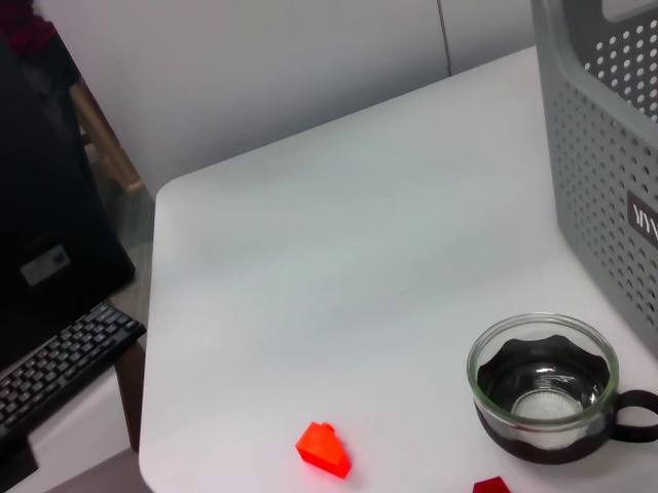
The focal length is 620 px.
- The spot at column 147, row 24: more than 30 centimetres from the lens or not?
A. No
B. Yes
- B
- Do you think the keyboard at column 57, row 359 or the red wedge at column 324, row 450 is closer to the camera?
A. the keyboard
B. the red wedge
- B
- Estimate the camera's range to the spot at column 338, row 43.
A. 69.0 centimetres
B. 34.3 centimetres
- A
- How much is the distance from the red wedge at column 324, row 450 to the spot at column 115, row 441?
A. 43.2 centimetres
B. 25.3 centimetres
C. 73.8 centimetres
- A
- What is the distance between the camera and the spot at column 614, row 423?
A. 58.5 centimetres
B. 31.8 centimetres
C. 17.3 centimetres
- B
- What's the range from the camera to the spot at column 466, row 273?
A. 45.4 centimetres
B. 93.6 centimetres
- A
